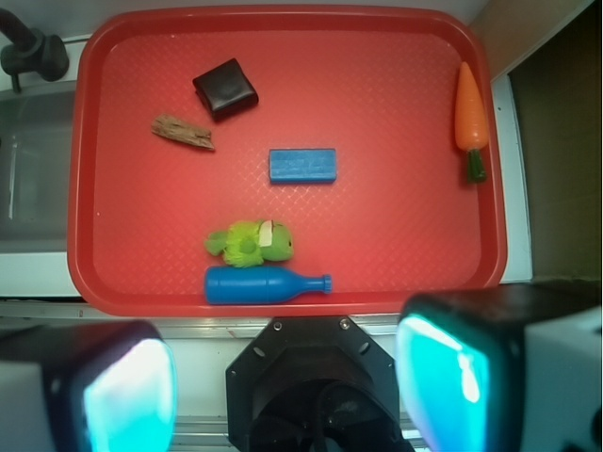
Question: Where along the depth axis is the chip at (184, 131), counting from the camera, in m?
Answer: 0.293

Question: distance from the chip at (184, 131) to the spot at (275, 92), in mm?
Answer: 98

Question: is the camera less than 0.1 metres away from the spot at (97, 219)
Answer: no

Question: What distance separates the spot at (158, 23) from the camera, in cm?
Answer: 30.2

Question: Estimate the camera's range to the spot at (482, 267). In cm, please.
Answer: 28.7

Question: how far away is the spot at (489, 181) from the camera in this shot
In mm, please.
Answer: 286

